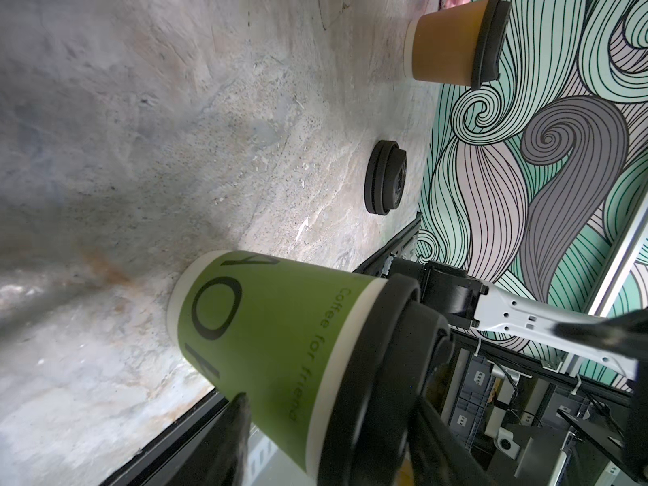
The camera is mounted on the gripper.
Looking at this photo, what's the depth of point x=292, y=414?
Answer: The depth is 8.6 cm.
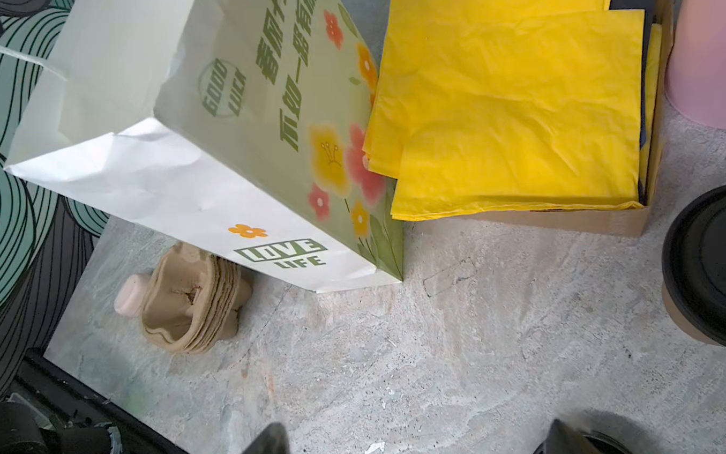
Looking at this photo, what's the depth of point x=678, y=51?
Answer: The depth is 26.3 cm.
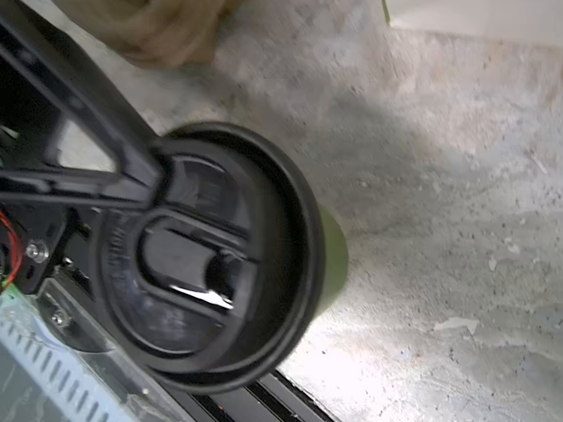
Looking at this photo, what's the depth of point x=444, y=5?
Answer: The depth is 19.8 cm.
